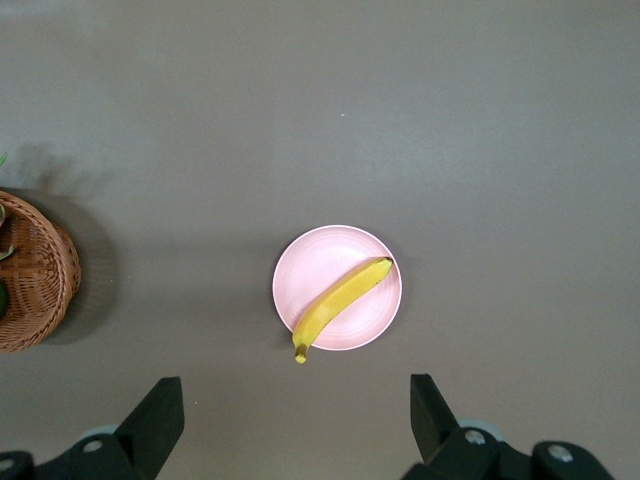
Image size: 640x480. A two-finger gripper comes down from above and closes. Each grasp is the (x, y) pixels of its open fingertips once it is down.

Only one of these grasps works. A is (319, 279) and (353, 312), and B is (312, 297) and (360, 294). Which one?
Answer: A

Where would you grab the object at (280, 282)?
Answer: [[322, 283], [349, 308]]

